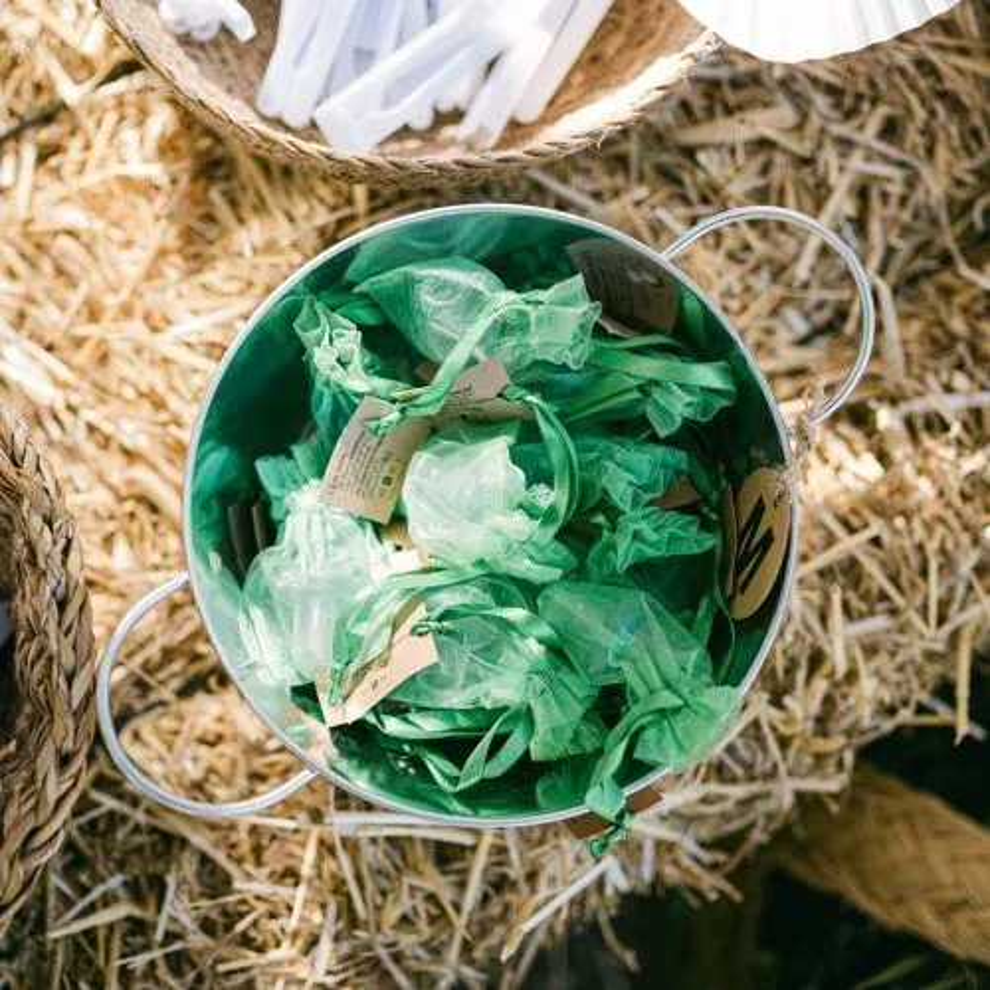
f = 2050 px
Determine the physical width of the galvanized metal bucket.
~25.2 cm.
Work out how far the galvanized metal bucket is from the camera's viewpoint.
~87.6 cm.
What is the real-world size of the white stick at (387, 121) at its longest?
~9.7 cm.
